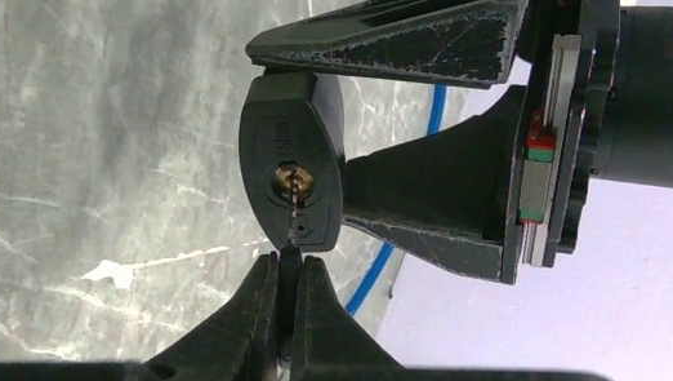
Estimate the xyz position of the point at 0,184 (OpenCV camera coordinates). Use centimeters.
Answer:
(-12.0, -0.2, 19.4)

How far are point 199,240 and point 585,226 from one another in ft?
1.86

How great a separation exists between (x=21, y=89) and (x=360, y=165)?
123 millimetres

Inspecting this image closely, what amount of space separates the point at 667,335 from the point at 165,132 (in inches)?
26.78

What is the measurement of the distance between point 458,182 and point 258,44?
0.09 m

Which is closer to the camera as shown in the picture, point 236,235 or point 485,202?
point 485,202

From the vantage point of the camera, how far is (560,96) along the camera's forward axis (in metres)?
0.15

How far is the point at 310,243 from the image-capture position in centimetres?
18.0

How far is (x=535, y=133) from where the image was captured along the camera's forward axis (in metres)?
0.16

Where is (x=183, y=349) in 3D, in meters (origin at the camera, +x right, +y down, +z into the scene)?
(-0.023, 0.023, 0.082)

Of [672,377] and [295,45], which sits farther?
[672,377]

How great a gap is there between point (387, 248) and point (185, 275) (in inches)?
15.16

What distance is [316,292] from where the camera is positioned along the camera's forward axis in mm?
109

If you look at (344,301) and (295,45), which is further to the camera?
(344,301)

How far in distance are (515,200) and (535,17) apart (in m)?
0.06

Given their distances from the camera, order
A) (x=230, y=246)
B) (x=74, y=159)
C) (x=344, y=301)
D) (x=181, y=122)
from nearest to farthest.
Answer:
(x=74, y=159)
(x=181, y=122)
(x=230, y=246)
(x=344, y=301)

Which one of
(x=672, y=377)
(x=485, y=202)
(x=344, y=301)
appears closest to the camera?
(x=485, y=202)

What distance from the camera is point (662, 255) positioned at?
2.277 ft

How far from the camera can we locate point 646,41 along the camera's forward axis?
0.536 ft

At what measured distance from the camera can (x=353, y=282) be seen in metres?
0.62

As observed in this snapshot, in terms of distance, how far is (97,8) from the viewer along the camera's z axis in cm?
20.3

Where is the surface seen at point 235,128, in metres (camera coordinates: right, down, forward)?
(-0.057, -0.035, 0.311)

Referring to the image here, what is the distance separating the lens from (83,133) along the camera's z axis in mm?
219
